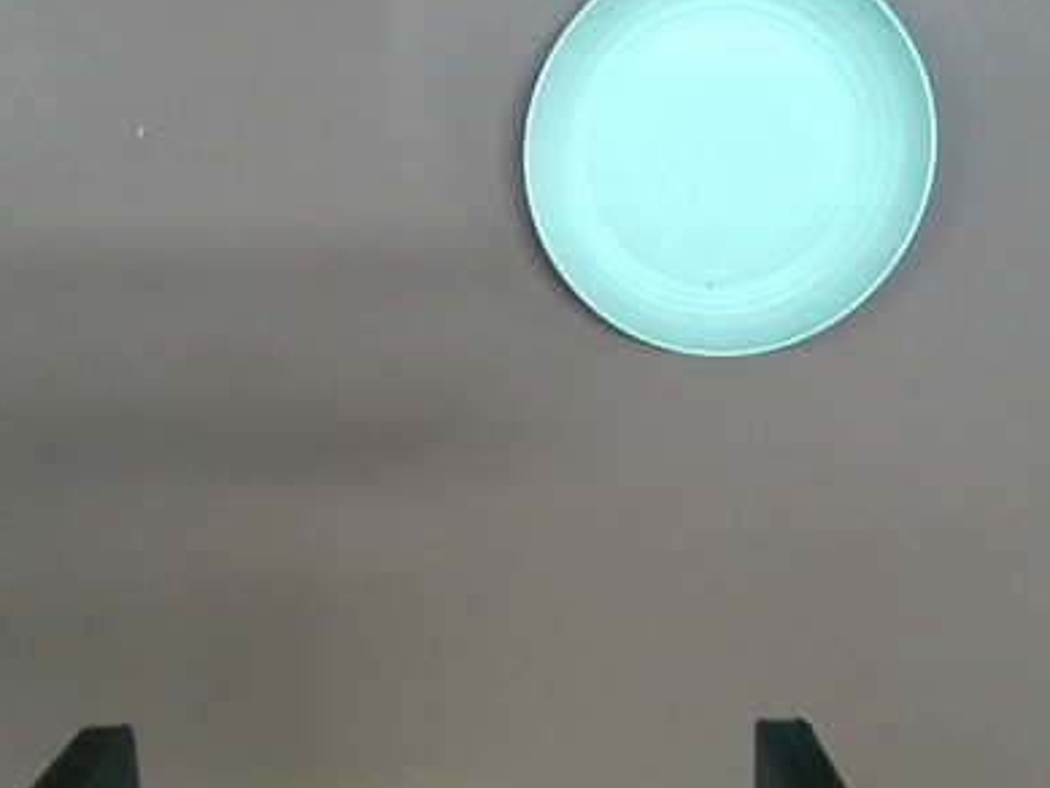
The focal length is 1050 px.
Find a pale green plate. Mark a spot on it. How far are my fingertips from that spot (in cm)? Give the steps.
Where the fingertips would meet: at (448, 740), depth: about 16.4 cm
Pale green plate: at (730, 152), depth: about 58.9 cm
Forward = object depth - fingertip depth = 58.9 - 16.4 = 42.5 cm
Right of the fingertips: about 13.1 cm
Down from the fingertips: about -17.7 cm
Total distance = sqrt(forward^2 + right^2 + down^2) = sqrt(42.5^2 + 13.1^2 + (-17.7)^2) = 47.9 cm
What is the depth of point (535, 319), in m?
0.622
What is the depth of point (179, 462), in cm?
65.4
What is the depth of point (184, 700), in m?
0.694
